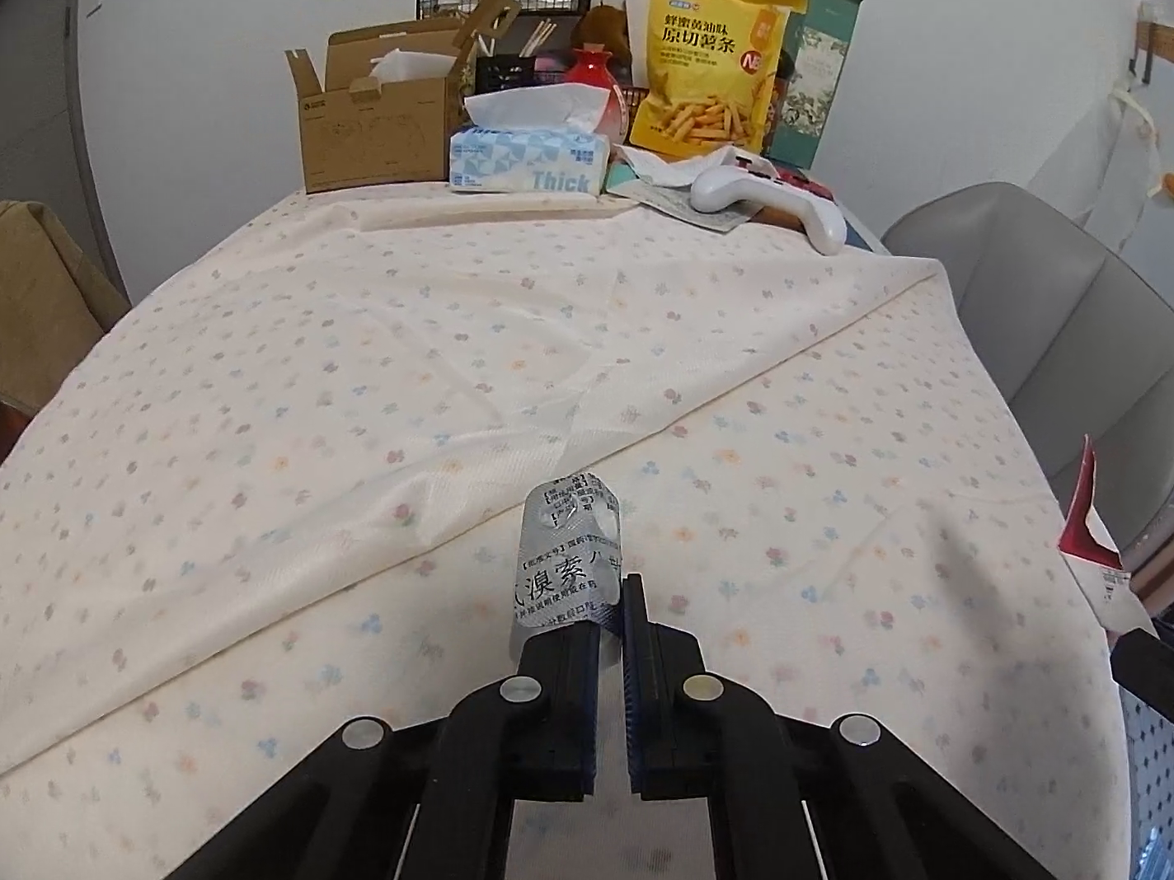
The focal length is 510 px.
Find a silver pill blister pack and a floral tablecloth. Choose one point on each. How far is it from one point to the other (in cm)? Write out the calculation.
Silver pill blister pack: pixel (569, 554), depth ≈ 11.5 cm
Floral tablecloth: pixel (359, 398), depth ≈ 22.1 cm
Gap across the image ≈ 12.1 cm
Depth gap = 22.1 - 11.5 = 10.6 cm
Total distance = √(gap across the image² + depth gap²) = √(12.1² + 10.6²) = 16.1 cm
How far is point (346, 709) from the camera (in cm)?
13.1
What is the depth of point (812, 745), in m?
0.066
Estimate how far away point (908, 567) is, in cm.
19.3
